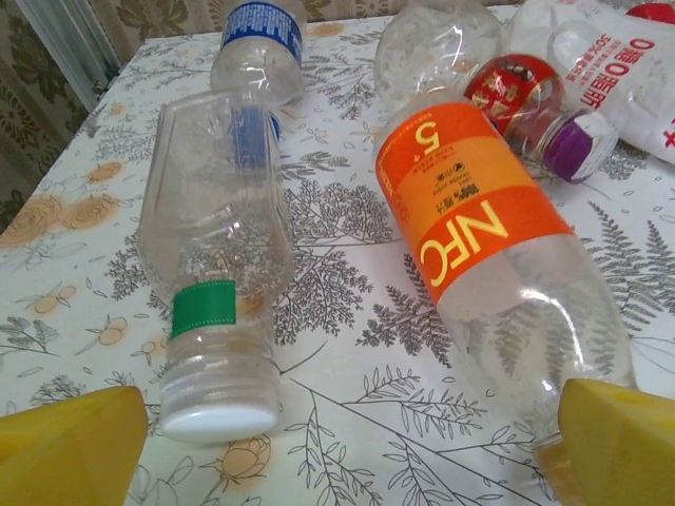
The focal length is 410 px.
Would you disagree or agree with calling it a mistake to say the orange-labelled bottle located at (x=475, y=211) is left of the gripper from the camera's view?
agree

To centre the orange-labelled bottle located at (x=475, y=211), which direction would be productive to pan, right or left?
right

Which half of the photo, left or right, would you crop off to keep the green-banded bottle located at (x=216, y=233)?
right

